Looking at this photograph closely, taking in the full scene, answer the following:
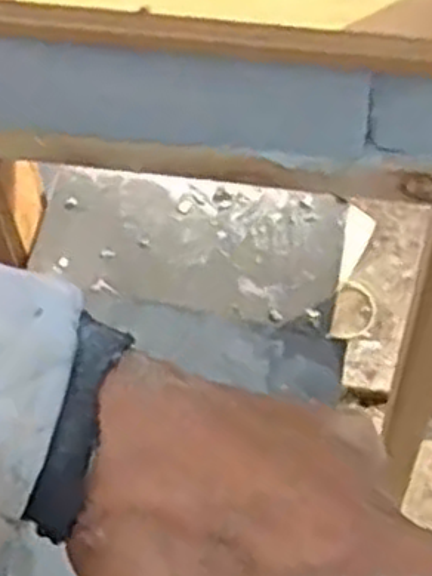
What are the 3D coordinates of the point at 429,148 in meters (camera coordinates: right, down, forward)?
(0.164, -0.106, 0.742)

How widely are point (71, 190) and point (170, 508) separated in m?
0.794

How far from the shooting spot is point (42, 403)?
23.4 cm

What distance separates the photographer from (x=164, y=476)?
251 mm

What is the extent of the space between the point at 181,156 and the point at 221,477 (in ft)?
1.862

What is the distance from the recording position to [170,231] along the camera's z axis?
0.984 m

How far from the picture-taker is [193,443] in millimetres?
257

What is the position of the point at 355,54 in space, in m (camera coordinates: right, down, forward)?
(0.096, -0.159, 0.665)

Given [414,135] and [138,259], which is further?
[138,259]

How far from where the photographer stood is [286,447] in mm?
275

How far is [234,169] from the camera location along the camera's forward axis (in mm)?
792

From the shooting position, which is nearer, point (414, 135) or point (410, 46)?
point (410, 46)

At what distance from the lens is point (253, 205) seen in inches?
39.69

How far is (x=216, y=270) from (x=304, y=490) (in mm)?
704

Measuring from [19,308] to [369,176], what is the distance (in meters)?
0.541

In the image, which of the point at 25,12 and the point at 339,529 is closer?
the point at 339,529

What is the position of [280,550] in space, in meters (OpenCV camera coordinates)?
(0.017, 0.069, 0.253)

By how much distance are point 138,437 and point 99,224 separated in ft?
2.467

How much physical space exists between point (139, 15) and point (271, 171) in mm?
175

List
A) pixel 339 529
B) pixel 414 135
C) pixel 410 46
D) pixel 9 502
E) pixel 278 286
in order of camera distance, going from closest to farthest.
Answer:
pixel 9 502, pixel 339 529, pixel 410 46, pixel 414 135, pixel 278 286

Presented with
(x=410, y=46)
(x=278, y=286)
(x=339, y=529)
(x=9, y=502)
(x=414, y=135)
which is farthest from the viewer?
(x=278, y=286)

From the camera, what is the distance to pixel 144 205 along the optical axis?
39.10 inches

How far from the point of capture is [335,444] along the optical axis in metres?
0.296
